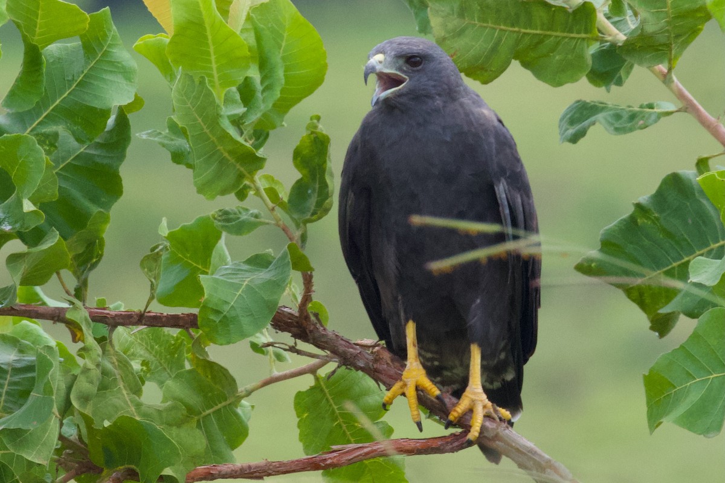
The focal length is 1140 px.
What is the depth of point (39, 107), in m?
0.94
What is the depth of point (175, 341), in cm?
102.6
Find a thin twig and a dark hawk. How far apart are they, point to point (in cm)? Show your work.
Thin twig: at (283, 377), depth ≈ 96.5 cm
Dark hawk: at (441, 182), depth ≈ 108.4 cm
Offset across the image ≈ 22.3 cm
Depth offset = 108.4 − 96.5 = 11.9 cm
Straight-line distance = √(offset across the image² + depth offset²) = √(22.3² + 11.9²) = 25.3 cm
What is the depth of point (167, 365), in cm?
102.7
